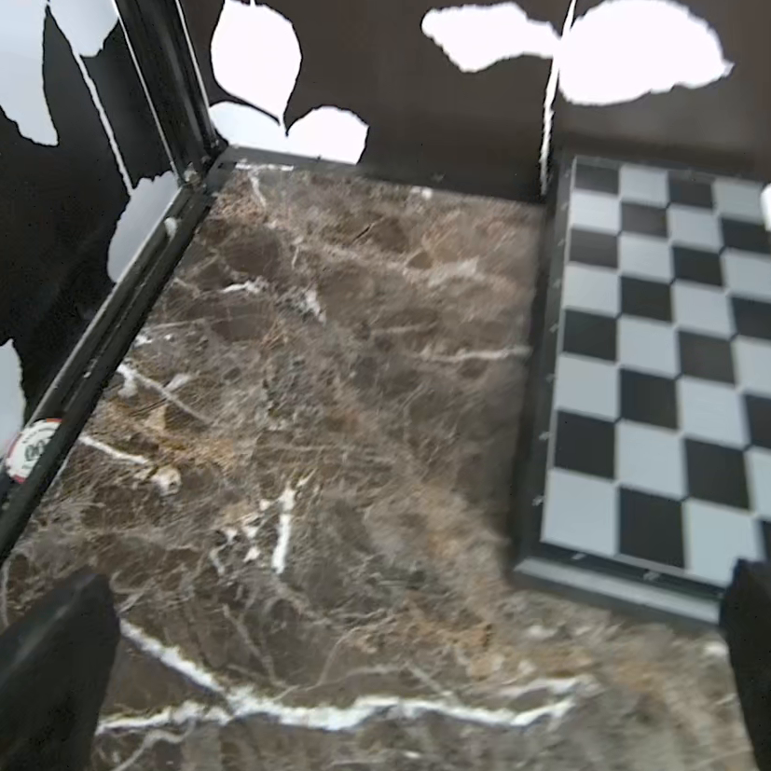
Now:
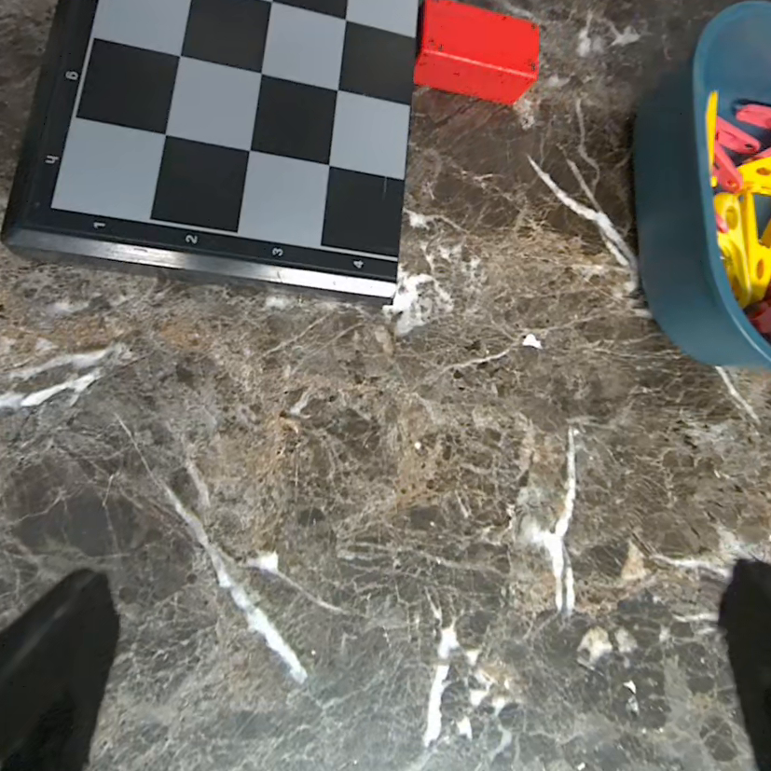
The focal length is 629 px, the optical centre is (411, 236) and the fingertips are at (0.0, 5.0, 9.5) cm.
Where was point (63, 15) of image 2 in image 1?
[532, 391]
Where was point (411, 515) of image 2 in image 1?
out of view
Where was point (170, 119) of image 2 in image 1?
[617, 471]
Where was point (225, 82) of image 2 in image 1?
[654, 441]
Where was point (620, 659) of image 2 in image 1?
out of view
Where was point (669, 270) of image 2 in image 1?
out of view
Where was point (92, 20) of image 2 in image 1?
[553, 395]
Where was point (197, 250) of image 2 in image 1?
[656, 587]
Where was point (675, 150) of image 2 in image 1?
out of view
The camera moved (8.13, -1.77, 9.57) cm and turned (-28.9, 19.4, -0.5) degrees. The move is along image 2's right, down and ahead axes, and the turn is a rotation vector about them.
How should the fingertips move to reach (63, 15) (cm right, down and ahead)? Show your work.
In image 1: (532, 391)
Lens distortion: small
With the camera's turn undone = (532, 391) rotated by (28.9, -19.4, 0.5) degrees = (312, 64)
Shift in x = 312 − 63 = 249 px
Pixels from centre = 312 − 411 = -99 px
Depth = (focal length × move right − pixels from centre × move ahead) / shift = (629 × 8.13 − (-99) × 9.57) / 249 = (5113.77 − (-947.43)) / 249 = 6061.2 / 249 = 24.3 cm
Right of the camera ≈ -13.4 cm
Down from the camera ≈ -8.0 cm
Offset = (right, down, depth) − fingertips = (-13.4, -8.0, 24.3) − (0.0, 5.0, 9.5) = (-13.4, -13.0, 14.8) cm
Is that point where the fingertips would close? no
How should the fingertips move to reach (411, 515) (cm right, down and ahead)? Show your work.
In image 1: out of view, so can't triangulate
Depth by eye ≈ 25.9 cm
Right of the camera ≈ 0.0 cm
Down from the camera ≈ 10.7 cm
Offset = (right, down, depth) − fingertips = (0.0, 10.7, 25.9) − (0.0, 5.0, 9.5) = (0.0, 5.7, 16.4) cm
Is that point where the fingertips would close? no
